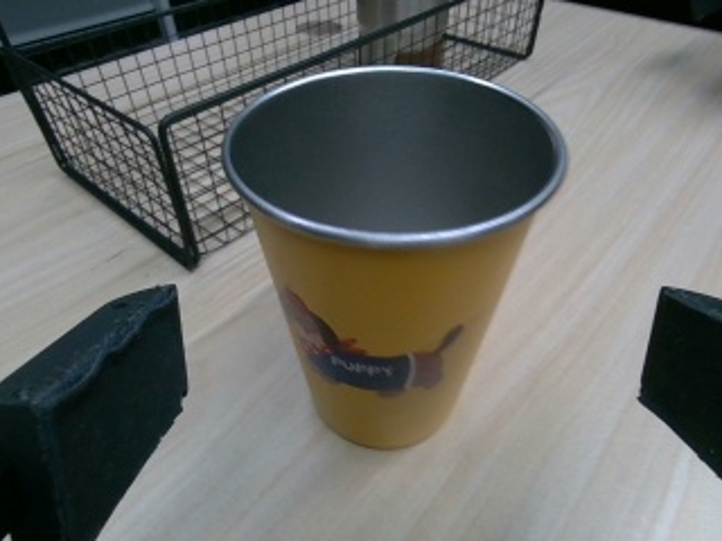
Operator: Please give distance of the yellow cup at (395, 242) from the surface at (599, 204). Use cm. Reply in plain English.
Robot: The real-world distance between the yellow cup at (395, 242) and the surface at (599, 204) is approximately 23.6 centimeters.
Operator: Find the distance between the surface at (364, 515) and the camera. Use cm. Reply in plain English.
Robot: The surface at (364, 515) sits 16.2 centimeters from the camera.
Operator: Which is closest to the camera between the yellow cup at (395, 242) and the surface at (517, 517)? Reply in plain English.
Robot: For the yellow cup at (395, 242) versus the surface at (517, 517), closer to the camera is the yellow cup at (395, 242).
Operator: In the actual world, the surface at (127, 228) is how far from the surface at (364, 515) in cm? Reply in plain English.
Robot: In the real scene, the surface at (127, 228) and the surface at (364, 515) are separated by 20.3 centimeters, point to point.
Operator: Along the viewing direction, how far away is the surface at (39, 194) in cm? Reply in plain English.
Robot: Seen from the camera, the surface at (39, 194) lies at a depth of 30.1 centimeters.
